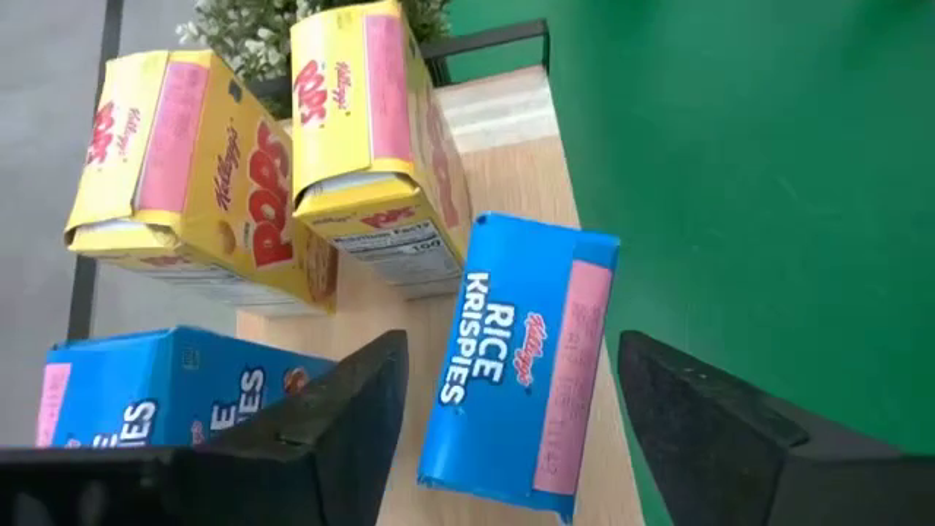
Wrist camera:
[INFO] offset to the blue cereal box at column 507, row 422, gripper frame: 0.1 in left; 0.7 in down; 0.2 in back.
